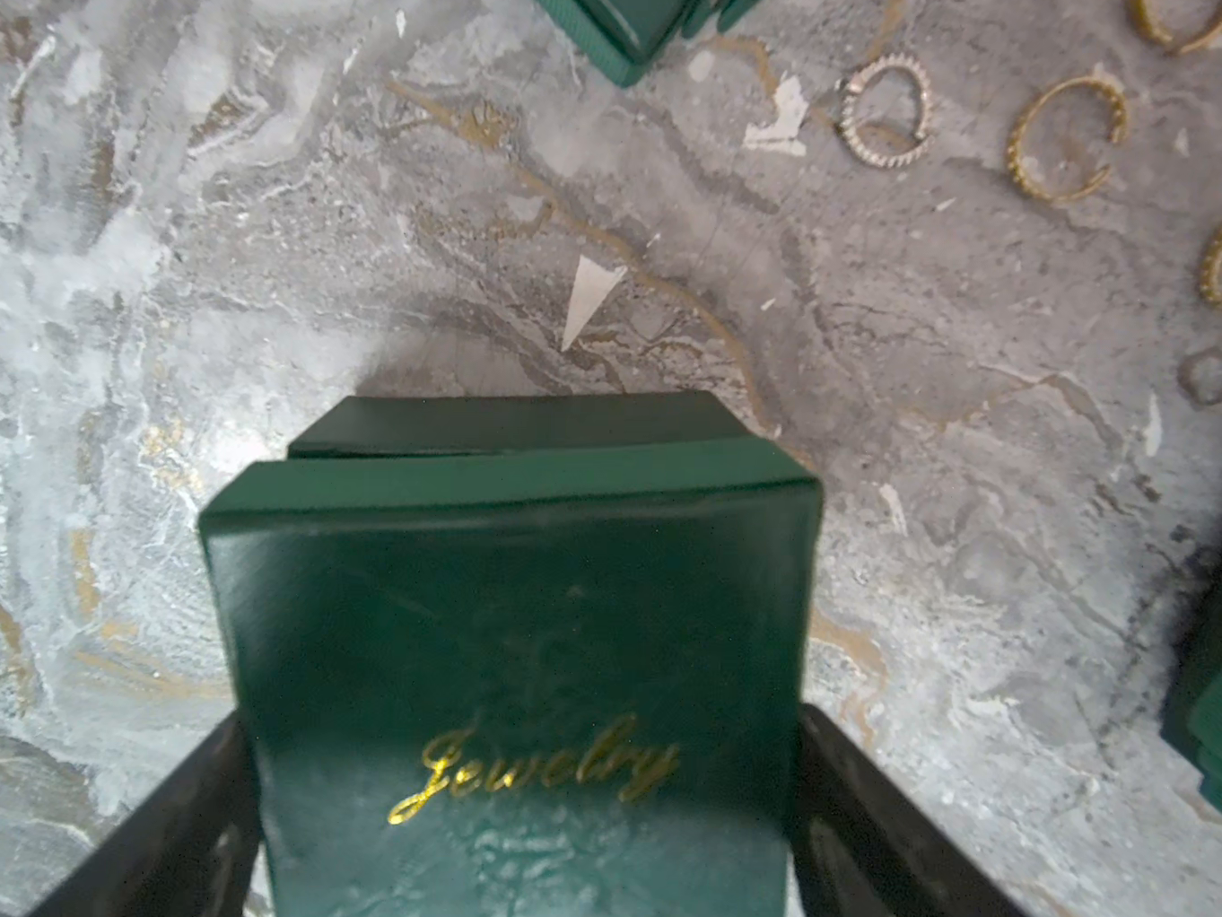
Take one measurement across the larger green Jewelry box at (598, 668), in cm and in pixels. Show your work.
Physical size ≈ 7.9 cm
Opposite edges: (231, 668), (801, 668)
Apparent size = 801 − 231 = 570 px
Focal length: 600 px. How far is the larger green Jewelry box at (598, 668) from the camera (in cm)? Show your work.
Distance = focal length × physical size ÷ apparent size = 600 × 7.9 ÷ 570 = 8.3 cm
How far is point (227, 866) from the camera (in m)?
0.083
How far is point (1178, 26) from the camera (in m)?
0.112
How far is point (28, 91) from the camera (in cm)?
12.3
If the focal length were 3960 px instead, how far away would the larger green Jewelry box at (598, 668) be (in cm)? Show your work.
Distance = focal length × physical size ÷ apparent size = 3960 × 7.9 ÷ 570 = 54.9 cm
